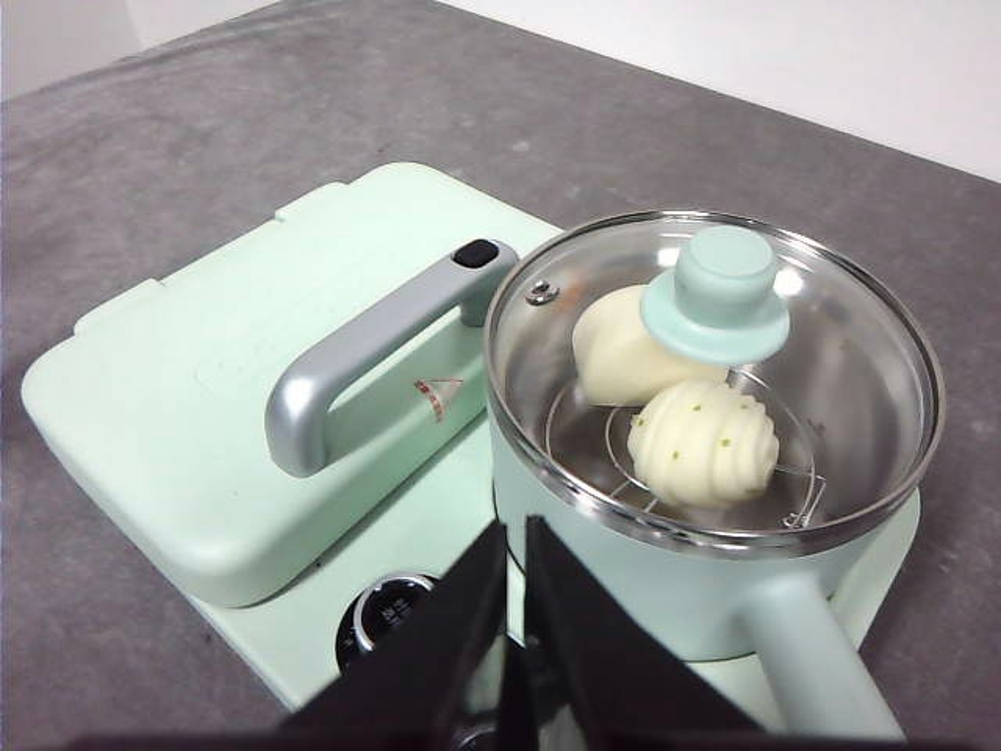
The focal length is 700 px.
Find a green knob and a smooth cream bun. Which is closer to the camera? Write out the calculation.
Green knob: pixel (715, 291), depth ≈ 22.0 cm
Smooth cream bun: pixel (621, 351), depth ≈ 28.4 cm
Comparison: 22.0 < 28.4
Answer: green knob
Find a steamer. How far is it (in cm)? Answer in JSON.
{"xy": [627, 564], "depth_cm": 22.4}
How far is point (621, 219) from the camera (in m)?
0.294
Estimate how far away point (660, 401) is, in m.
0.270
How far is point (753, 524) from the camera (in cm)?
25.2
